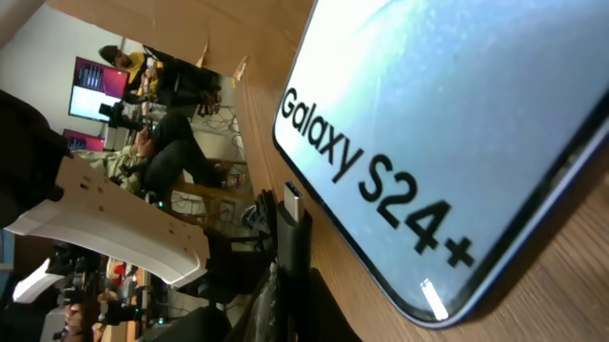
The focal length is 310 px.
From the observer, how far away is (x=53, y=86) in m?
2.893

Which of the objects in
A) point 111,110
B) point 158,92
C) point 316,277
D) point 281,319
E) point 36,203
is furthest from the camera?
point 158,92

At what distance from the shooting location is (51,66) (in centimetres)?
287.1

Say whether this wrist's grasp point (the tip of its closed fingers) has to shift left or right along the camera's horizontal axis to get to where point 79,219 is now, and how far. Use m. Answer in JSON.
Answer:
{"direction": "left", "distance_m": 0.196}

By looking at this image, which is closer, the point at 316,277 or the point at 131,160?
the point at 316,277

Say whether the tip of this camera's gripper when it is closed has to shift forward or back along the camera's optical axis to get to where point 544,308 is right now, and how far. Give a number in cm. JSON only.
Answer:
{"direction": "forward", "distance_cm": 13.2}

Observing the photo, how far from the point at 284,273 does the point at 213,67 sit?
80.9cm

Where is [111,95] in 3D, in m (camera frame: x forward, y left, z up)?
(2.826, 1.754, 0.684)

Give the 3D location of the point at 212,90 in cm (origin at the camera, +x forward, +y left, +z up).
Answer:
(317.5, 91.9, 81.3)

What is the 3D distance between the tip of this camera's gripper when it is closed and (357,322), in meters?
0.312

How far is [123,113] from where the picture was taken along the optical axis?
2449 millimetres

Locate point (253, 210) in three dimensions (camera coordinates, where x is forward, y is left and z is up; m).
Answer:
(0.588, 0.092, -0.078)

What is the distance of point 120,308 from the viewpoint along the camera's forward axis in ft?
4.829

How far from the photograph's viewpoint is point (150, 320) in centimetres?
146.2

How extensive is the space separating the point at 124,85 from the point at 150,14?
2.536m

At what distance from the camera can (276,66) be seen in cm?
67.0

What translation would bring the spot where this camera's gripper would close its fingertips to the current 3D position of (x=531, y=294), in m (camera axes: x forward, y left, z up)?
(0.140, -0.176, -0.062)

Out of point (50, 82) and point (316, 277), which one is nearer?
point (316, 277)

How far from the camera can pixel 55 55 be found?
2867mm

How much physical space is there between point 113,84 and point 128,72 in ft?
0.563

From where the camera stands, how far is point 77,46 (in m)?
2.906

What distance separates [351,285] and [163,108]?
258.1cm

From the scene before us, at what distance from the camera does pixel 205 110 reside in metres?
3.240

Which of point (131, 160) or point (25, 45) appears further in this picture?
point (25, 45)

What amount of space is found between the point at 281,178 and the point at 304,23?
30.9 cm

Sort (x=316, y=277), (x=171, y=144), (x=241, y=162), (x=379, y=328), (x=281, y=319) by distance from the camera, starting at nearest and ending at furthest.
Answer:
(x=281, y=319) → (x=316, y=277) → (x=379, y=328) → (x=171, y=144) → (x=241, y=162)

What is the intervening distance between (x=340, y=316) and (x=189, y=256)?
1.129 feet
